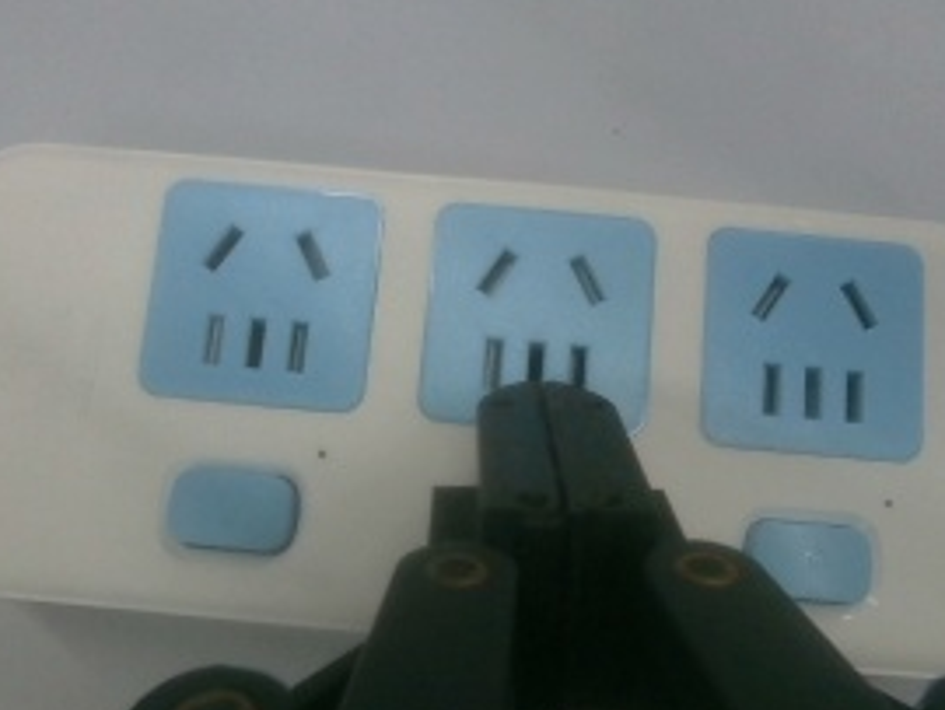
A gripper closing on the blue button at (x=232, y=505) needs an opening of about 1 cm.
